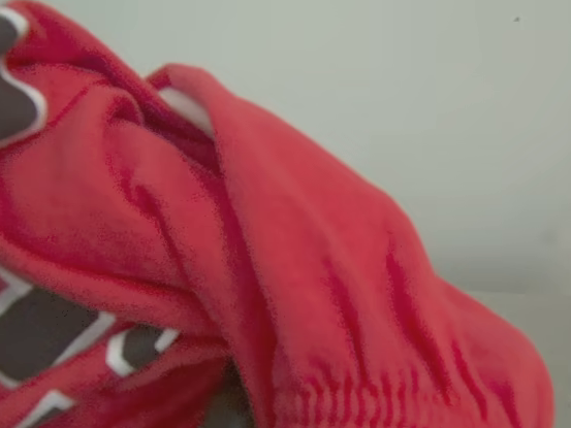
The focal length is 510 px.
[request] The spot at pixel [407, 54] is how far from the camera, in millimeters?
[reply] 488
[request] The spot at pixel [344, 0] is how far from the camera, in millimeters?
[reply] 444
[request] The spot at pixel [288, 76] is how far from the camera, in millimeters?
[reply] 473
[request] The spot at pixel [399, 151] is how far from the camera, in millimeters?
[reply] 558
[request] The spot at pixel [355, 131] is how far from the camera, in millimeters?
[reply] 528
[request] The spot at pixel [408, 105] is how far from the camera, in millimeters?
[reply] 525
